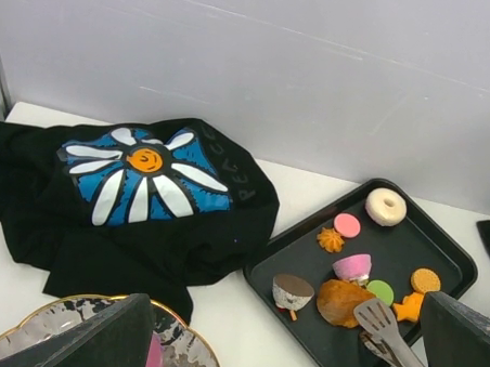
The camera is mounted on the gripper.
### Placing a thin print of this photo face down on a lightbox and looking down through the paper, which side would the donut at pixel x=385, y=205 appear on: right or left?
left

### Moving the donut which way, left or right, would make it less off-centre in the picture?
left

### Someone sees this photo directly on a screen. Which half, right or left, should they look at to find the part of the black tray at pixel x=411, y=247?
right

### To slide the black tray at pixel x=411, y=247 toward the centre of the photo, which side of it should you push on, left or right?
right

